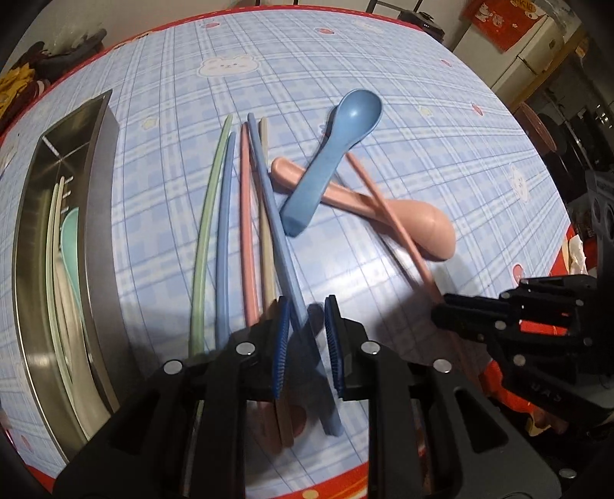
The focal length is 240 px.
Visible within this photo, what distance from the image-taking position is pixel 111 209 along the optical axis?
0.409 feet

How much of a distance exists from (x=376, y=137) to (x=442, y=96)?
0.184 m

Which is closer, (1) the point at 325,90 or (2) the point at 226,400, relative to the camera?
(2) the point at 226,400

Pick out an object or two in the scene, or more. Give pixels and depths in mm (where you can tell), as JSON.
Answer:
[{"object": "blue chopstick", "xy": [269, 200], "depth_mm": 141}, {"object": "steel tray", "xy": [100, 192]}, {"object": "mint spoon", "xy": [71, 238]}]

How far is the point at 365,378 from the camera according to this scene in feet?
0.218

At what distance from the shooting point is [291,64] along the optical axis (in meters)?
0.201

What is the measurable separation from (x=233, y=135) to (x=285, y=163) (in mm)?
53

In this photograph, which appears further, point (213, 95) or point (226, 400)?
point (213, 95)

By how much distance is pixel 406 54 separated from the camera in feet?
0.899

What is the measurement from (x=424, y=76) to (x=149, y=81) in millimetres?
368

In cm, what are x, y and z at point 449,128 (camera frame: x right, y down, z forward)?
(16.7, -13.8, 21.6)

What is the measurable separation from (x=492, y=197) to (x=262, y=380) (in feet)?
0.885

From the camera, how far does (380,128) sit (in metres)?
0.188

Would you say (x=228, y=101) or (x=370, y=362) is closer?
(x=370, y=362)

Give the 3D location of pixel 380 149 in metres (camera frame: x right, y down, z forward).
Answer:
(0.061, -0.081, 0.179)

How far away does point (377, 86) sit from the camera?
0.698 feet

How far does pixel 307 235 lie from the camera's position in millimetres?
145

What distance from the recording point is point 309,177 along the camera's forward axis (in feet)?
0.450
